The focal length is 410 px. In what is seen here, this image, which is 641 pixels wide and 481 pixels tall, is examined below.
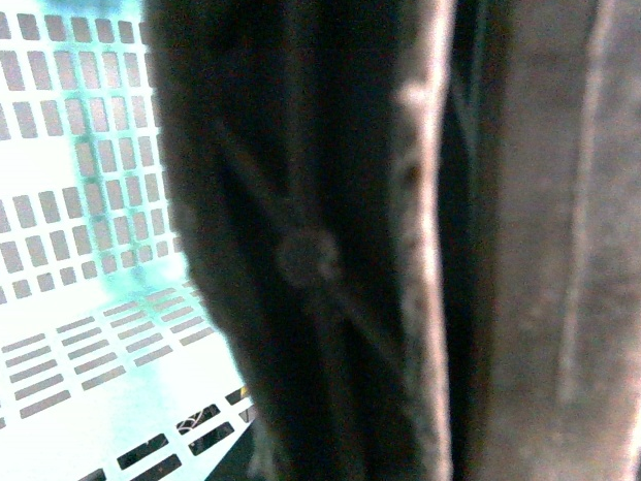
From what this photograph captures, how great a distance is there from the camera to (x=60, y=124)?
231mm

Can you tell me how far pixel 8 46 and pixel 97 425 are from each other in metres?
0.20

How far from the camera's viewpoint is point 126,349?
23.6 cm

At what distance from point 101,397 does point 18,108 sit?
0.16 metres

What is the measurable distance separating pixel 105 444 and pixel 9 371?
3.25 inches

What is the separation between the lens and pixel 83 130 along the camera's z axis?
239mm

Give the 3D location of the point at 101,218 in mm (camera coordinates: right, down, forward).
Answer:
(-140, -14, 262)

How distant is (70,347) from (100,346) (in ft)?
0.06

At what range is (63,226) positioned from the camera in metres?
0.25

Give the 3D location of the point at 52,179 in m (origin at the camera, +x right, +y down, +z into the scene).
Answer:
(-0.155, -0.035, 0.237)

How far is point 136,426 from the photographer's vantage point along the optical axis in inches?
7.69

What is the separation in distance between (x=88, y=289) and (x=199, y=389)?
4.42 inches

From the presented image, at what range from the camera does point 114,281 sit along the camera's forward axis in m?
0.28

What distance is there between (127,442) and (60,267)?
12.5 centimetres

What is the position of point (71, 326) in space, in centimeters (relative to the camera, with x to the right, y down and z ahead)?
(-15.6, 5.4, 25.5)

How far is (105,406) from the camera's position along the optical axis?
204mm

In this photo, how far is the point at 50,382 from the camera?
0.21 meters

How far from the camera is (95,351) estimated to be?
23.5 cm
